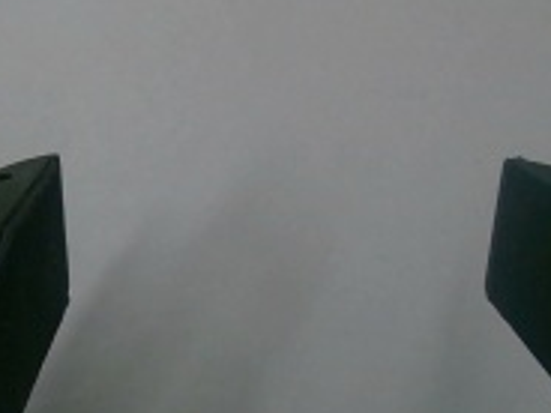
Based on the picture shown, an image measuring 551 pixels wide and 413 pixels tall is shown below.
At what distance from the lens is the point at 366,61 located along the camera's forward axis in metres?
0.174

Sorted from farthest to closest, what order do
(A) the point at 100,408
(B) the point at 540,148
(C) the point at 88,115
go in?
(B) the point at 540,148, (C) the point at 88,115, (A) the point at 100,408

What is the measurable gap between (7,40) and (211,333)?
8.4cm

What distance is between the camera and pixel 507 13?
19.6 cm

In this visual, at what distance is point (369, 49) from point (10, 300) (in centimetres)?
12.8

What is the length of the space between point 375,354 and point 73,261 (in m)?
0.066

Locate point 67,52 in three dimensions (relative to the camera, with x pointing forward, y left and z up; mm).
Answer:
(151, 50, 37)

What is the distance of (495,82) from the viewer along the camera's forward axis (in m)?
0.183

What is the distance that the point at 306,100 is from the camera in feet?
0.537

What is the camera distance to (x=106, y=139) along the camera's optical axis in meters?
0.144

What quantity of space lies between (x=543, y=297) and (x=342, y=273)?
0.057m

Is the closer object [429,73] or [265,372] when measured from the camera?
[265,372]

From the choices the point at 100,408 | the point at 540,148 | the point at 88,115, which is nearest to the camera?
the point at 100,408

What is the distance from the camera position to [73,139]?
14.2 centimetres

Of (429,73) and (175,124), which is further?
(429,73)

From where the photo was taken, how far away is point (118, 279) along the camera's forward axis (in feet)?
0.433

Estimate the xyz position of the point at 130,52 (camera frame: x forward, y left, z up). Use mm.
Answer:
(156, 36, 38)

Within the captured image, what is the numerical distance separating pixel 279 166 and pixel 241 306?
3.6cm

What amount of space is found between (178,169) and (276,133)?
0.026m

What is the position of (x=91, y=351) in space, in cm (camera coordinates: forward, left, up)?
(12.5, 3.6, -2.8)

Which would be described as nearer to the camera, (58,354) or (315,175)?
(58,354)

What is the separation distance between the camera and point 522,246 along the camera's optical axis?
0.324 ft

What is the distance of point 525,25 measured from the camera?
196mm
